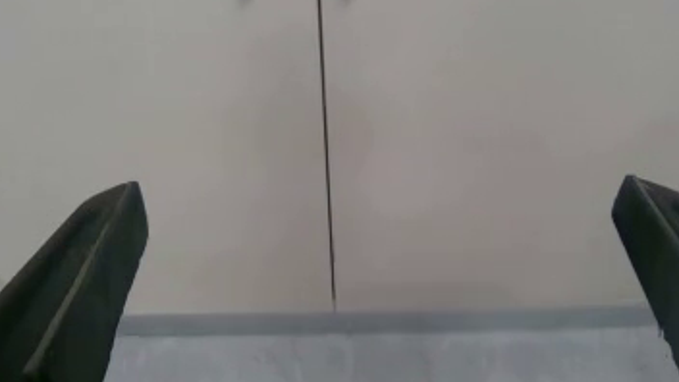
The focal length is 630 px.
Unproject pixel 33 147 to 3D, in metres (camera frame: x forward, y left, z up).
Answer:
(0.629, 0.308, 0.044)

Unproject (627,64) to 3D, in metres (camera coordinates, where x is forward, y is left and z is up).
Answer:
(0.586, -0.267, 0.117)

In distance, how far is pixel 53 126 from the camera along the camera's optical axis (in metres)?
0.612

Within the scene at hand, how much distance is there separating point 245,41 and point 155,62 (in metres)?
0.086

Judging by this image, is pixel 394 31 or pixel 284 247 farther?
pixel 284 247

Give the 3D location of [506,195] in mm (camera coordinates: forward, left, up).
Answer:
(694, -184, -5)

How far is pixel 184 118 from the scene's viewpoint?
61.3cm

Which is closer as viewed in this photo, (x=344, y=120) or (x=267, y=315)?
(x=344, y=120)

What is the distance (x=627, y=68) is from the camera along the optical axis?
589 millimetres

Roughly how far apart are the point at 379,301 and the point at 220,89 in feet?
1.205

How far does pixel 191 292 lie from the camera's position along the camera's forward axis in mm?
793

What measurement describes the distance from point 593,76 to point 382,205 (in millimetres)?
250

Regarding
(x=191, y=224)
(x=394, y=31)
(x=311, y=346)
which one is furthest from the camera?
(x=311, y=346)

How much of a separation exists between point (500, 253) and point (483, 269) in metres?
0.033

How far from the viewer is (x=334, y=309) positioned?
0.829m

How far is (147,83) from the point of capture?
1.919 feet

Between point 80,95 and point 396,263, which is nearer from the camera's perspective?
point 80,95

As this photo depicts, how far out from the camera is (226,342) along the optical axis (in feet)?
2.994

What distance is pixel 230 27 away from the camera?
551mm

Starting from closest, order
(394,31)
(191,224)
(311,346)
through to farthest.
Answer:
(394,31) → (191,224) → (311,346)

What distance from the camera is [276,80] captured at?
586 millimetres

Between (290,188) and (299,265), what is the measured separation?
0.421ft

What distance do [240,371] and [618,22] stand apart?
0.649 metres
